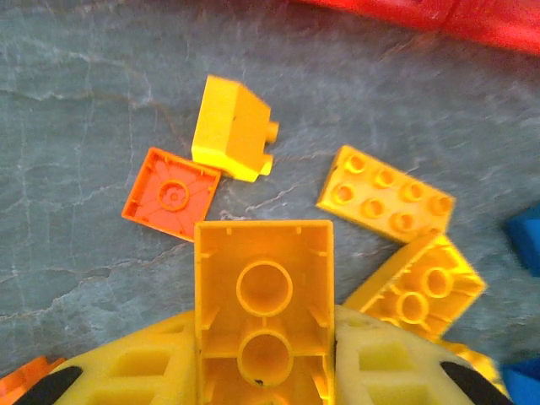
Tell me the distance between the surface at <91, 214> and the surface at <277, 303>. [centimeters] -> Around 10.5 cm
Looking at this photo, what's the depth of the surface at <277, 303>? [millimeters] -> Around 78 mm
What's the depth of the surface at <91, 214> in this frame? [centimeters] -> Around 14.4 cm
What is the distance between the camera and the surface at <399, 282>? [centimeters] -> Around 14.4 cm
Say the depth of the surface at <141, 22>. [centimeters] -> Around 16.1 cm
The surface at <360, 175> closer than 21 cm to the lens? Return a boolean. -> True
